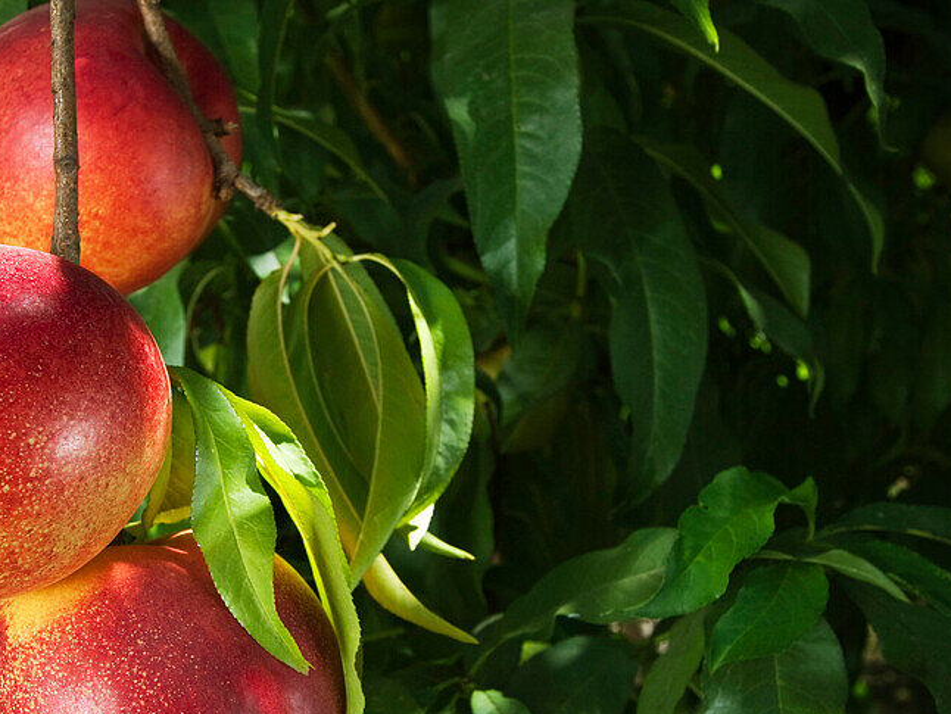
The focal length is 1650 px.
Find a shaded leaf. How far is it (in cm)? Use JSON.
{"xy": [645, 299], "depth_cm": 39.6}
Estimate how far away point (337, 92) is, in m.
0.536
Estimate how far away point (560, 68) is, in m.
0.351
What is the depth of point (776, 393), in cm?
59.1
